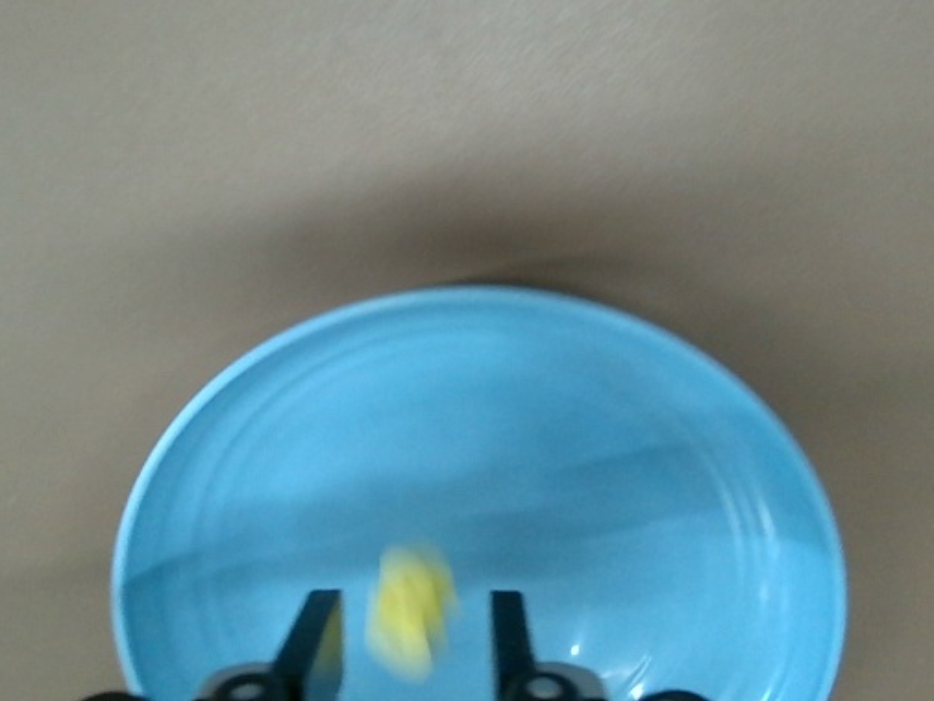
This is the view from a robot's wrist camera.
can you tell me if the blurred yellow letter located at (413, 611) is down or up from the blue plate located at (602, 444) in the picture?

down

Imagine someone sliding the blue plate located at (602, 444) over to the blurred yellow letter located at (413, 611). Right or left, in the image?

left

Determine whether a 10 mm forward translation of the gripper moves the fingertips beyond the point level with the blue plate located at (602, 444).

no

